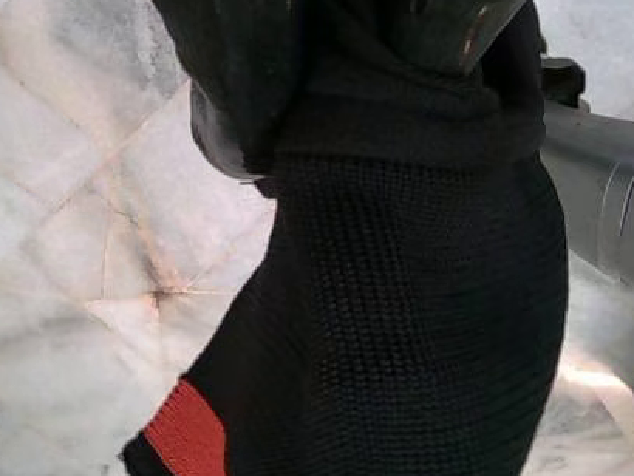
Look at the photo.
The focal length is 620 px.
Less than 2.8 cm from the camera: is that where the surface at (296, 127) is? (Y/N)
N.
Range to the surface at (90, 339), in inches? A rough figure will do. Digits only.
42
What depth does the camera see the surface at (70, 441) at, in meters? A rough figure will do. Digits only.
1.18
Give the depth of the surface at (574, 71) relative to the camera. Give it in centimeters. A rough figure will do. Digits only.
48
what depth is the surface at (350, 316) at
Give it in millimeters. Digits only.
73
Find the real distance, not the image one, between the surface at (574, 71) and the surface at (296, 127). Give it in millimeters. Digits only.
478
